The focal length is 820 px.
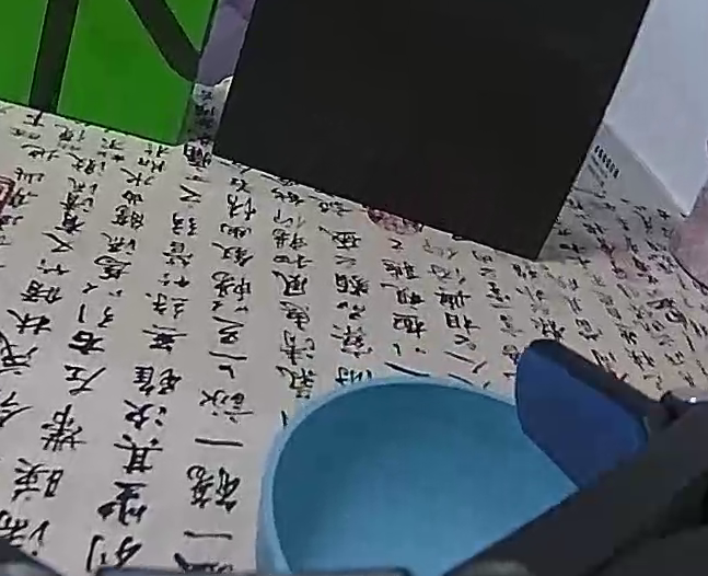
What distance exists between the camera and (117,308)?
41.3cm

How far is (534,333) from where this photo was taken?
53.2 cm

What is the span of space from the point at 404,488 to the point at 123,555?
0.114 metres

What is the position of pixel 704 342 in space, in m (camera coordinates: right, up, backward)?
(0.273, -0.050, -0.599)

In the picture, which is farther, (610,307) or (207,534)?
(610,307)

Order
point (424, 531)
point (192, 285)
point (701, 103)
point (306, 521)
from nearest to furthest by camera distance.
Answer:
point (306, 521) → point (424, 531) → point (192, 285) → point (701, 103)

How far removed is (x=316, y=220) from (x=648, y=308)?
0.272 m

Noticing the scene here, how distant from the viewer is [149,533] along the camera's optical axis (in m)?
0.306

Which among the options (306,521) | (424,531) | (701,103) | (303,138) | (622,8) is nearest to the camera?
(306,521)

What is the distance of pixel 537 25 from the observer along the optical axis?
1.732 feet

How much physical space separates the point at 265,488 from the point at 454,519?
0.110 m

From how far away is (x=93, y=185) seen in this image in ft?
1.641

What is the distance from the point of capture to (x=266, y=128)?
22.79 inches

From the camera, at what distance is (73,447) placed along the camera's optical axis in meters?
0.326

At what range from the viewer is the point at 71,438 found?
33.1 centimetres

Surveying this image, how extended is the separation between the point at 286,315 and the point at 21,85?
27.3cm

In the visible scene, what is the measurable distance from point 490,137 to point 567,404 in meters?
0.462

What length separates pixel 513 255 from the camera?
2.031 ft

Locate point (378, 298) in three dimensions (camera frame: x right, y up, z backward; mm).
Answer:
(15, -7, -507)

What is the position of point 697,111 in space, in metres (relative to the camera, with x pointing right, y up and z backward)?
(0.641, 0.300, -1.392)

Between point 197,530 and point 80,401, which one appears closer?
point 197,530

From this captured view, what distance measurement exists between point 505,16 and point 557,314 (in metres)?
0.208

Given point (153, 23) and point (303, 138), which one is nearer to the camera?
point (153, 23)
